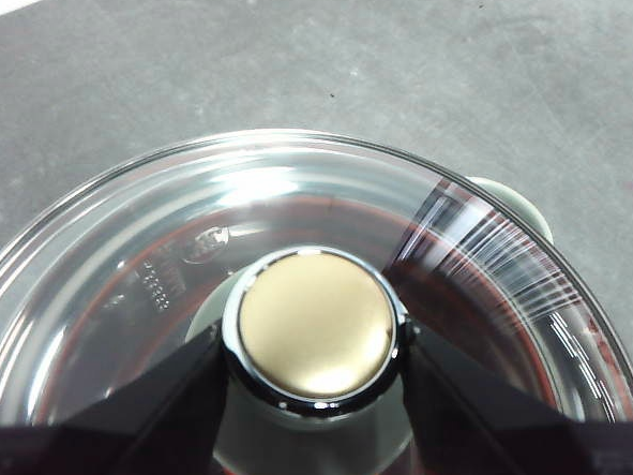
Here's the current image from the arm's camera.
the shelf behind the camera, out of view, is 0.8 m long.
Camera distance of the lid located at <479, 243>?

Roughly 8.2 in.

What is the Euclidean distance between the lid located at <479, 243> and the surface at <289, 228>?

Roughly 3.3 in.

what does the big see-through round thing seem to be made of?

it looks like it's made of clear glass.

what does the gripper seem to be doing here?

it seems to be gripping, or about to grip, the round knob on a clear lid.

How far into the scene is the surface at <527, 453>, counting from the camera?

Roughly 2.9 in.

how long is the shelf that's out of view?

the shelf is 0.8 m long.

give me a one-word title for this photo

lid

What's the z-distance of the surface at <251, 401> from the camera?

Roughly 4.6 in.

